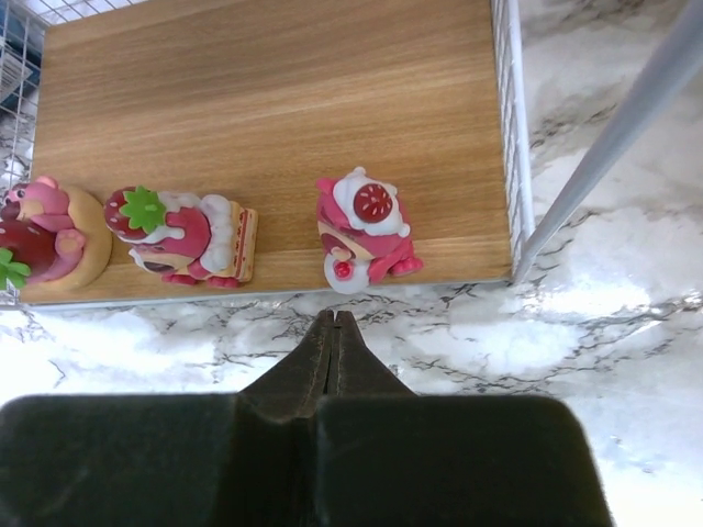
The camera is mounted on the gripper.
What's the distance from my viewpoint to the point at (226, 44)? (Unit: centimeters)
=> 25.0 centimeters
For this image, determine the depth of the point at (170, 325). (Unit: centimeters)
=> 24.9 centimeters
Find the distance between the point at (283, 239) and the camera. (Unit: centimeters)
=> 22.2 centimeters
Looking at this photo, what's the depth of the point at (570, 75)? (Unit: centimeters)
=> 20.6 centimeters
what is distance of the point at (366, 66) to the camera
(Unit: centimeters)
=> 22.3 centimeters
